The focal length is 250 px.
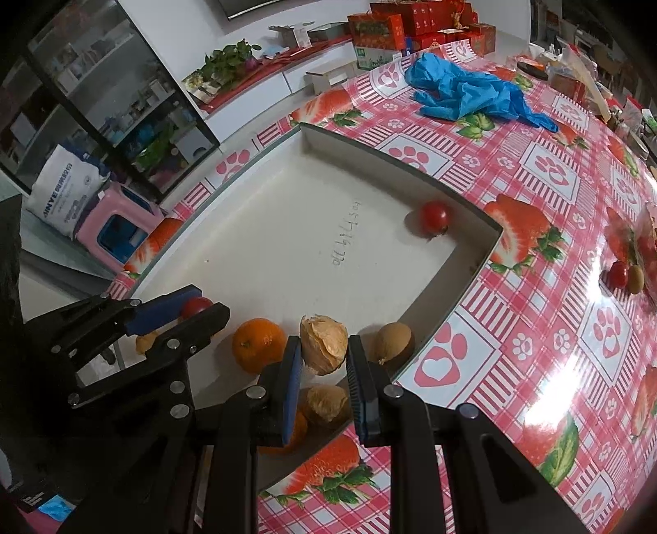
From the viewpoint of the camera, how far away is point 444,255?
166 mm

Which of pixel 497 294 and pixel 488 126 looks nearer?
pixel 497 294

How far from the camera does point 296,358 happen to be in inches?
4.04

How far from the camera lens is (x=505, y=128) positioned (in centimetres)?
20.1

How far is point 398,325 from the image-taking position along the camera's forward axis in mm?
139

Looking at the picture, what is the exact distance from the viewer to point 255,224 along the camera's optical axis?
0.729ft

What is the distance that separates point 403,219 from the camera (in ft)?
0.61

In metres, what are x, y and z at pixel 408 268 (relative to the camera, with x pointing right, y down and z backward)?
(0.061, -0.009, -0.170)

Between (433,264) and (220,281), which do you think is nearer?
(433,264)

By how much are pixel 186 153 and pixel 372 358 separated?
1.48 metres

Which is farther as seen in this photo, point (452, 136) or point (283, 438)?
point (452, 136)

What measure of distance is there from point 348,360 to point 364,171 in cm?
16.7

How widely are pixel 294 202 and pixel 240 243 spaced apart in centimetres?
6.2

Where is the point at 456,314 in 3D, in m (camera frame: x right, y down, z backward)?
(0.091, 0.022, -0.153)

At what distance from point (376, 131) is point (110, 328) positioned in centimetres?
29.8

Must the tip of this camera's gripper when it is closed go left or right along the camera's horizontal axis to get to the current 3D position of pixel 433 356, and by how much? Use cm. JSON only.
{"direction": "right", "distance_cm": 7.1}

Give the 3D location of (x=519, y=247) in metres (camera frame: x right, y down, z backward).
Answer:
(0.157, -0.027, -0.154)

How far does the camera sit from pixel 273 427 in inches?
2.62

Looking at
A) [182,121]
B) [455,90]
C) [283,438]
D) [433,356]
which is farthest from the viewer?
[182,121]

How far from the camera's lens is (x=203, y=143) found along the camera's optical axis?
3.801 ft

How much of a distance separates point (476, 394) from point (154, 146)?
1.54 m

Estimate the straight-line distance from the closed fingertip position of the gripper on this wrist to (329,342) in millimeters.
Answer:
25

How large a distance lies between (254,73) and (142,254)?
1.50 meters

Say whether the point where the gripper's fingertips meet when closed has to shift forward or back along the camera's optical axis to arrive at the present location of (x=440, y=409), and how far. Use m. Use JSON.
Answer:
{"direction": "back", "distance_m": 0.059}

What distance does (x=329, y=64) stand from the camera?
1.17m

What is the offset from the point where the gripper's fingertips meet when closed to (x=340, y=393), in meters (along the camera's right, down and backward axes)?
(0.009, 0.028, -0.006)

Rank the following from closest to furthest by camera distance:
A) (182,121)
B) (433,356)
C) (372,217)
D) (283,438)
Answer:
(283,438), (433,356), (372,217), (182,121)
